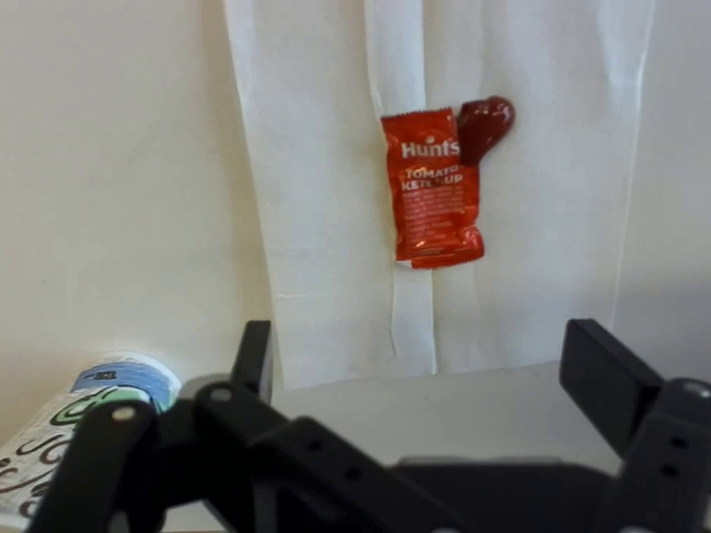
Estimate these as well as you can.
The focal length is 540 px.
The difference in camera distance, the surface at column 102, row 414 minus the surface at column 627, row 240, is -14.4 centimetres.
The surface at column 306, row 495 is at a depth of 8.4 centimetres.
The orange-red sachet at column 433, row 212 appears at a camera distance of 23.6 centimetres.
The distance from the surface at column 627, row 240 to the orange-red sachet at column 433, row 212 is 8.7 centimetres.
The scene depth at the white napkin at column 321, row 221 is 24.0 centimetres.
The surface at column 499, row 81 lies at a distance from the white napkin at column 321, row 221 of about 9.1 centimetres.
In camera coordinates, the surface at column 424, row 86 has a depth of 21.5 centimetres.
